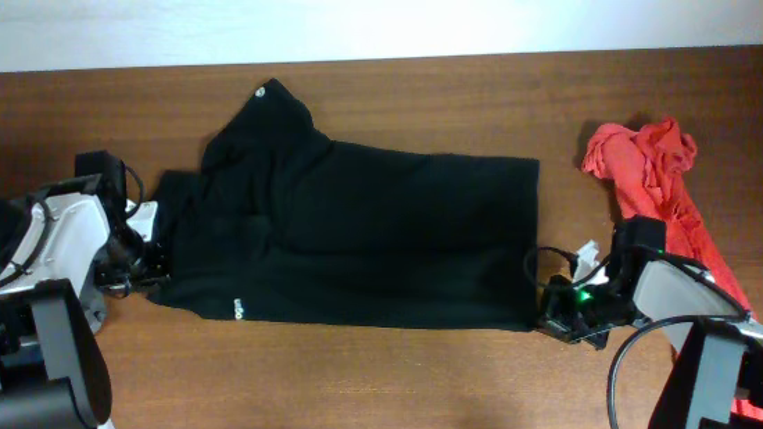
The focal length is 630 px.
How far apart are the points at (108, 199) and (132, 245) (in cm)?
10.4
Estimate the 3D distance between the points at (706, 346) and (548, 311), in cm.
34.7
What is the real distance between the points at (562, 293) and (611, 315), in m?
0.081
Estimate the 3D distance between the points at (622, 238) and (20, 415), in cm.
68.5
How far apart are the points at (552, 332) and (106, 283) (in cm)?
59.5
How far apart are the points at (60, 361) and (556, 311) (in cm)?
60.0
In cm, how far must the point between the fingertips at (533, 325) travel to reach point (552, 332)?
8.0
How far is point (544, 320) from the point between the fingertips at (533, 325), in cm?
10.2
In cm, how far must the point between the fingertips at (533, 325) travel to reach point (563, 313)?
10.4
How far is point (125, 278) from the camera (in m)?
0.821
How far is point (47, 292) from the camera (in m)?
0.494
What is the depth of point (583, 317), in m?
0.802
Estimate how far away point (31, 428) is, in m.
0.499
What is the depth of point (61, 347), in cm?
49.2
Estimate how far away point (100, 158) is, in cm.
76.4
